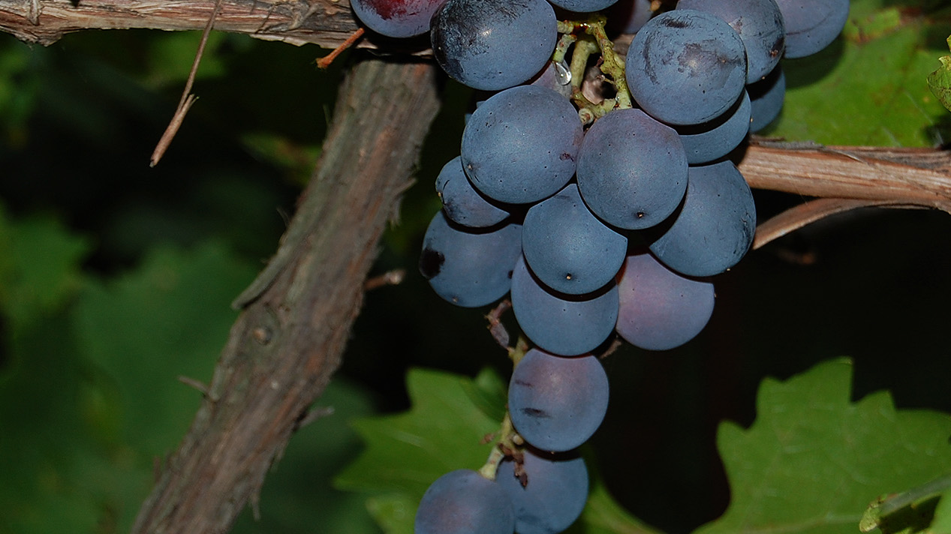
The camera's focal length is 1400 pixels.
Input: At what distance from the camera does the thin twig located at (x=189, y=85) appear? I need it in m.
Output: 0.220
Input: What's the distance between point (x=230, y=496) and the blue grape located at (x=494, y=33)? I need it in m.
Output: 0.112
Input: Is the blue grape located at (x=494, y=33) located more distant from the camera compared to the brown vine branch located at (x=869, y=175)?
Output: no
